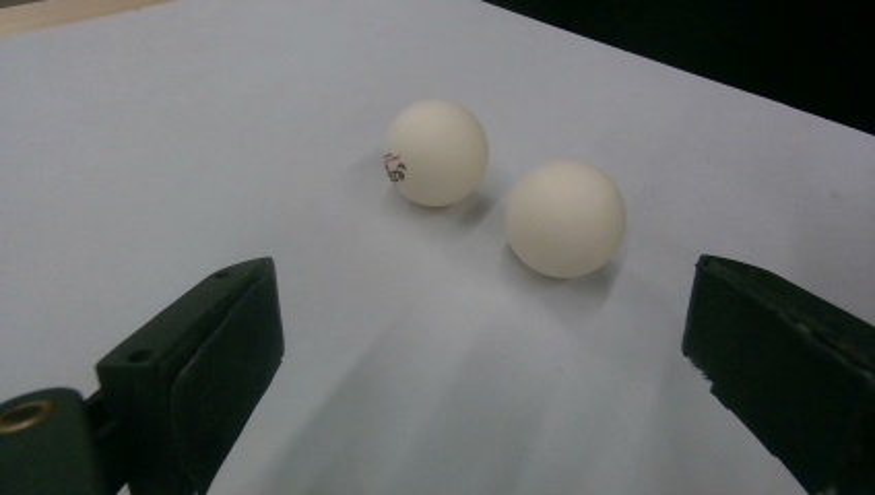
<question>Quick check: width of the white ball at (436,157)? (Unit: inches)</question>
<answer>Just about 1.4 inches.</answer>
